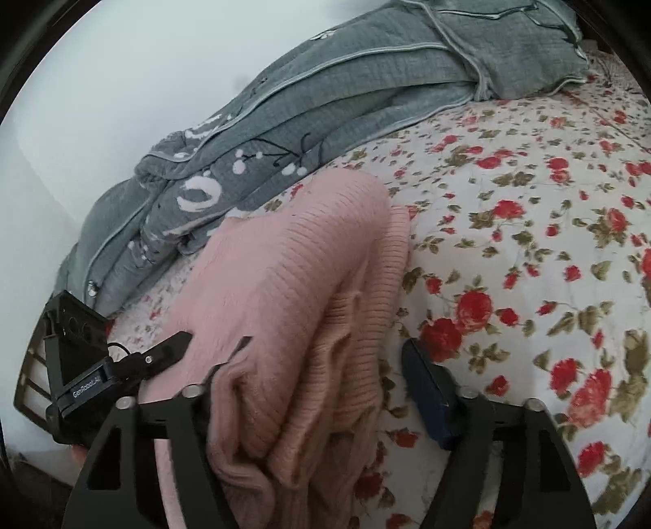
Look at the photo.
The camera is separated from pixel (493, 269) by 11 centimetres.
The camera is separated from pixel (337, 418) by 9 centimetres.
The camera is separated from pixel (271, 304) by 9 centimetres.
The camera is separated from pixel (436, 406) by 7 centimetres.
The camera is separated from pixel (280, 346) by 8 centimetres.
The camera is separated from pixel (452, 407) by 7 centimetres.
